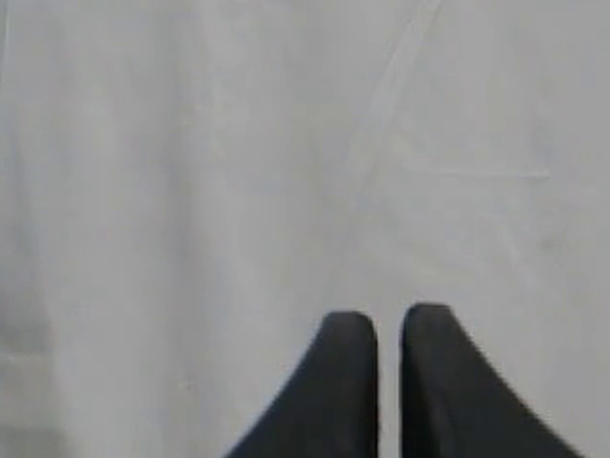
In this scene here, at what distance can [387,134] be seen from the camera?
77.4cm

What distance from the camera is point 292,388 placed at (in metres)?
0.10

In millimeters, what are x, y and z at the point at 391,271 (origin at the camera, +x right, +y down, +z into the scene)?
(73, 36, 788)

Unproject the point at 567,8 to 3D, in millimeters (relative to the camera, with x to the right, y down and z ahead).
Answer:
(205, -172, 717)

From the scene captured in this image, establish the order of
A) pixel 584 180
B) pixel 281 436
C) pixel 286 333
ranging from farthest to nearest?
pixel 286 333 → pixel 584 180 → pixel 281 436

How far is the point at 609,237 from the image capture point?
2.368 feet

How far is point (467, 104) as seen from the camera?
0.75 metres

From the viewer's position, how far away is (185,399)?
0.87 m

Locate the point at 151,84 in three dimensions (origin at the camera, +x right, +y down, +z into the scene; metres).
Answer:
(-0.139, -0.130, 0.850)

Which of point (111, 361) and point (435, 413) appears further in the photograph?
point (111, 361)

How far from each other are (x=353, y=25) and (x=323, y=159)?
11.6cm

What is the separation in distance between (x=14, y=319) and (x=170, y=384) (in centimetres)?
17.0

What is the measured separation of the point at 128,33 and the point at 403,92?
0.27 metres

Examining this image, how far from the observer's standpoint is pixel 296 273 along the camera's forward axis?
2.691 feet

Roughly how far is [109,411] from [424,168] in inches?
14.89

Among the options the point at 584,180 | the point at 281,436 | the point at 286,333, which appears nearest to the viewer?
the point at 281,436

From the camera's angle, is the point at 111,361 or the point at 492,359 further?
the point at 111,361

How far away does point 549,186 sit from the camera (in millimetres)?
733

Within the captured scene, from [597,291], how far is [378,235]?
0.595ft

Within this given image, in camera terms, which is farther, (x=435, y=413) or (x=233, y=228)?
(x=233, y=228)

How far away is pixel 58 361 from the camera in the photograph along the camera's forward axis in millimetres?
911

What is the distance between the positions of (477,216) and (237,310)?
0.23 metres

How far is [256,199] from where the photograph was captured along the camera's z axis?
2.706ft
